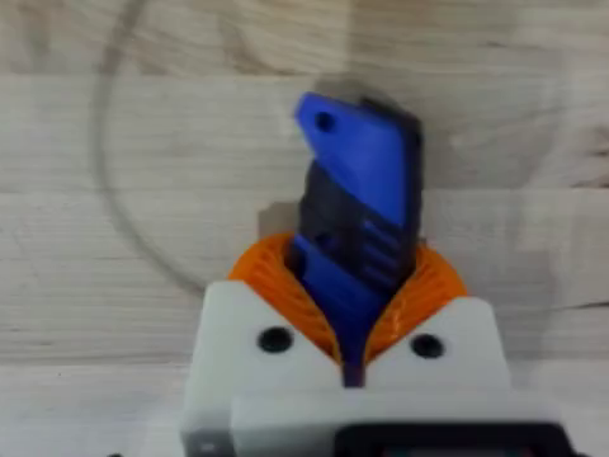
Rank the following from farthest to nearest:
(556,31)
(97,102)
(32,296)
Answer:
(32,296)
(97,102)
(556,31)

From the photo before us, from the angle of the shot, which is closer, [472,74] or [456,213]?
[472,74]

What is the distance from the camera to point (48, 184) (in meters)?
0.197

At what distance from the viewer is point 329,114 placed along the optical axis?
0.539 feet

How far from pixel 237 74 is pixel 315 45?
0.101 feet

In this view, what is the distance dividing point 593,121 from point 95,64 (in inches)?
7.51

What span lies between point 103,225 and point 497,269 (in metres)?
0.173

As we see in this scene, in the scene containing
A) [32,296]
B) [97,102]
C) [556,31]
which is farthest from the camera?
[32,296]

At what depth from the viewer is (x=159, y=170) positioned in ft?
0.630

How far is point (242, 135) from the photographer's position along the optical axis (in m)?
0.184

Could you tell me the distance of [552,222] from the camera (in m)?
0.193

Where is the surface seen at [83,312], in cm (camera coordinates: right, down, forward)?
(-10.2, 3.9, 22.4)

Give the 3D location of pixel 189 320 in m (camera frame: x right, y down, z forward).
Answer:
(-0.053, 0.043, 0.223)

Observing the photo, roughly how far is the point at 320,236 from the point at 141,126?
8.2cm

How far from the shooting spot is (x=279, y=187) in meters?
0.192

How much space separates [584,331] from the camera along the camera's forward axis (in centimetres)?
21.6

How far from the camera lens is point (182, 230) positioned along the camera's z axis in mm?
203

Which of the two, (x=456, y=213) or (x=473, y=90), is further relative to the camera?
(x=456, y=213)

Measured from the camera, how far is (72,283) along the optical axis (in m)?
0.217

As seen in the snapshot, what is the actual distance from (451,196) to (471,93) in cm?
4.2

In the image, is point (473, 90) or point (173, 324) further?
point (173, 324)

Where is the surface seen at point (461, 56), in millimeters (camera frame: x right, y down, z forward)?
(58, -64, 167)

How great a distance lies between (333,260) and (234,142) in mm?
62
